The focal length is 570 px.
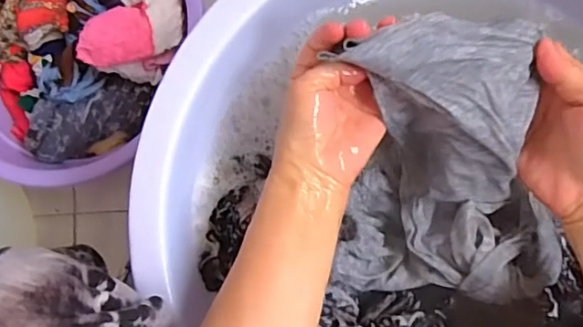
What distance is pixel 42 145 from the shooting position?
2.110 ft

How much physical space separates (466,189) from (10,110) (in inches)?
23.69

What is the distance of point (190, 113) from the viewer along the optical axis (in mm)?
402

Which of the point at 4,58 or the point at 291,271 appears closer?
the point at 291,271

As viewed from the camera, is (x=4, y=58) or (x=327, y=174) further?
(x=4, y=58)

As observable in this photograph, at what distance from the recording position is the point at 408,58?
0.343 m

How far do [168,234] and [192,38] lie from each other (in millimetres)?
139

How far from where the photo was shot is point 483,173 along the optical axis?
1.231 ft

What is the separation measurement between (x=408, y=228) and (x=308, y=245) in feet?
0.323

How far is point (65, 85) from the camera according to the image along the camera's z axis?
0.648 meters

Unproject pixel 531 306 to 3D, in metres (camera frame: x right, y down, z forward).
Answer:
(0.175, 0.105, 0.427)

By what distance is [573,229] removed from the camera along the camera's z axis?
0.351m

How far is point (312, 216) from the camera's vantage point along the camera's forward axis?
0.356m

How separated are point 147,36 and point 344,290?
350 mm

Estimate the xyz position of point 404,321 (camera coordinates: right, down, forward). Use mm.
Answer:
(83, 117, 426)

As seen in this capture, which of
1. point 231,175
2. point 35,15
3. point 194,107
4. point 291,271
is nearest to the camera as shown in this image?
point 291,271

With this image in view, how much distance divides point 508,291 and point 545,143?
0.347 ft

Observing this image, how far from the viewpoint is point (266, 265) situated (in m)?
0.340

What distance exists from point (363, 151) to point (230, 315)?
13.7 centimetres

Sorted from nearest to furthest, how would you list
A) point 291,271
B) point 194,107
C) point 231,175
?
point 291,271
point 194,107
point 231,175

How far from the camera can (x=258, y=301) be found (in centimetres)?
32.6

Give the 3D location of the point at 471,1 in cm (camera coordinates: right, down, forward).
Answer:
(14.4, -13.1, 46.0)
